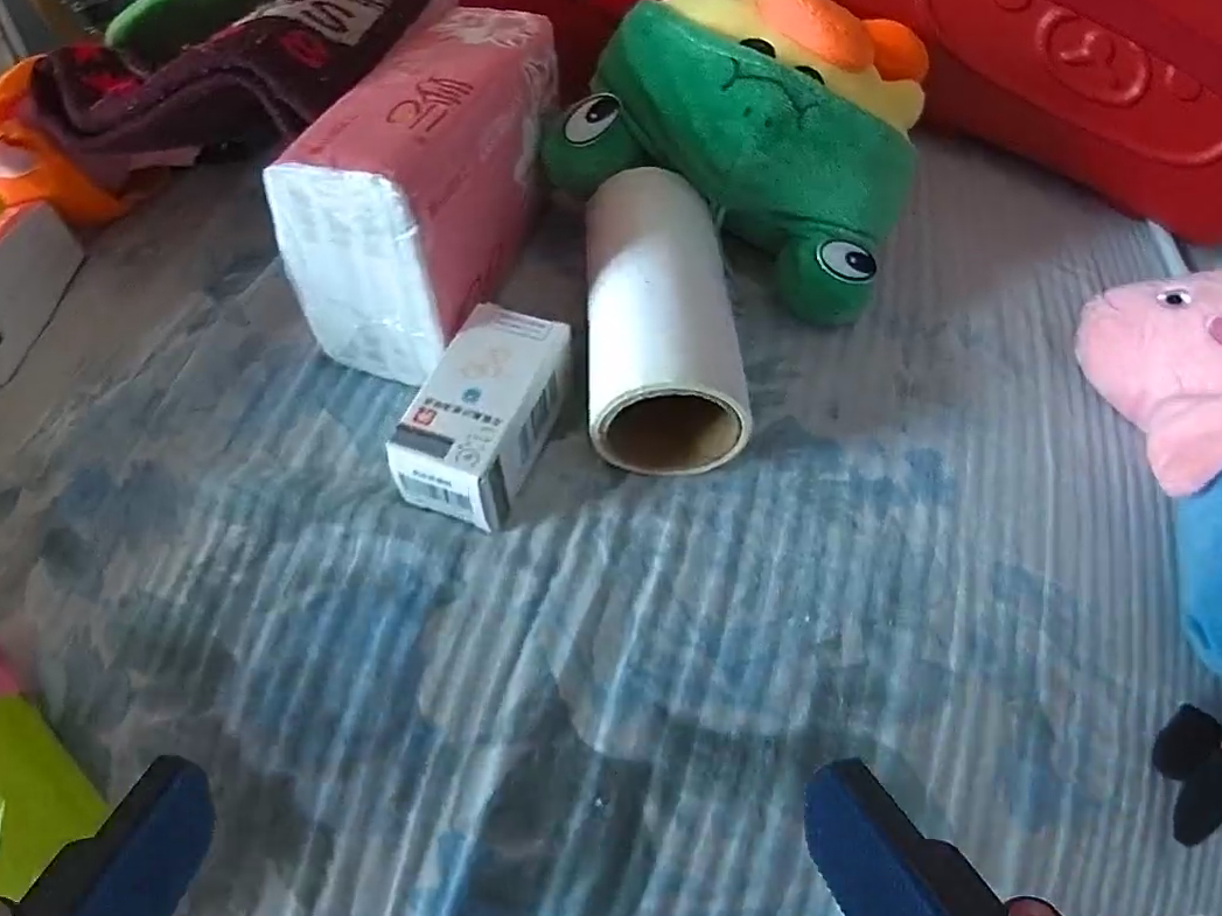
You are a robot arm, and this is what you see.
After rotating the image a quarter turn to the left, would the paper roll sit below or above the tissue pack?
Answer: above
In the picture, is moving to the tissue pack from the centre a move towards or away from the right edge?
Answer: away from
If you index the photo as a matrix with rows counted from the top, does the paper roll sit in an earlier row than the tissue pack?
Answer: no
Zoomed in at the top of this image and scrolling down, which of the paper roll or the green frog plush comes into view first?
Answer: the green frog plush
